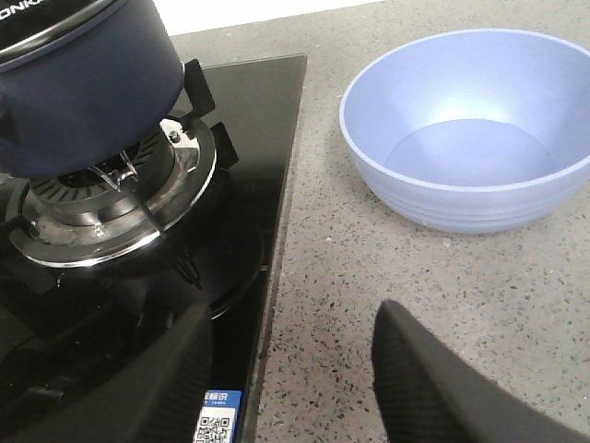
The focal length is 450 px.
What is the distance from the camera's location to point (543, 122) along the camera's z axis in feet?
0.97

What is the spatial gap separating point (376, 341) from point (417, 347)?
25mm

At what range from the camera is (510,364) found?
22.7 centimetres

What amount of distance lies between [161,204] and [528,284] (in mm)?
254

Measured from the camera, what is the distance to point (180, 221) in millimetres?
337

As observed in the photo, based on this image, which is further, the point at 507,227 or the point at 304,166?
the point at 304,166

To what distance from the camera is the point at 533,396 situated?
215mm

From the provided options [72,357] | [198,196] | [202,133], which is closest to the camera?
[72,357]

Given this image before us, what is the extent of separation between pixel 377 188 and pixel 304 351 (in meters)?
0.10

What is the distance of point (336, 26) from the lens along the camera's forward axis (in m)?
0.51

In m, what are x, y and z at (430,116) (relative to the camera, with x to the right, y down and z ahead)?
(0.097, -0.070, 0.336)

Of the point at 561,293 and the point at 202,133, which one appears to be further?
the point at 202,133

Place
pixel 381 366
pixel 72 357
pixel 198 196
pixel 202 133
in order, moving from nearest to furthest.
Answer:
1. pixel 381 366
2. pixel 72 357
3. pixel 198 196
4. pixel 202 133

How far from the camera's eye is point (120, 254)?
0.33 m

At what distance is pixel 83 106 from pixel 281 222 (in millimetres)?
146

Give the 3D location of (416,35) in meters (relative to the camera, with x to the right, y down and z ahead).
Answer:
(0.118, -0.177, 0.456)

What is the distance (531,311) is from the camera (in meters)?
0.24

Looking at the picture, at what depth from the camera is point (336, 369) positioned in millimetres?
244

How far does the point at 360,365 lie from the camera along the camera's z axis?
242 mm

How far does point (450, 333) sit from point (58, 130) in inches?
10.01

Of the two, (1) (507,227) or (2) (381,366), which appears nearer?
(2) (381,366)

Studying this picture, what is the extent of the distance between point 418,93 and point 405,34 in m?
0.17

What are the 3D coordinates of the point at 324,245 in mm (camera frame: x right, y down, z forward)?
(17, 23, 302)
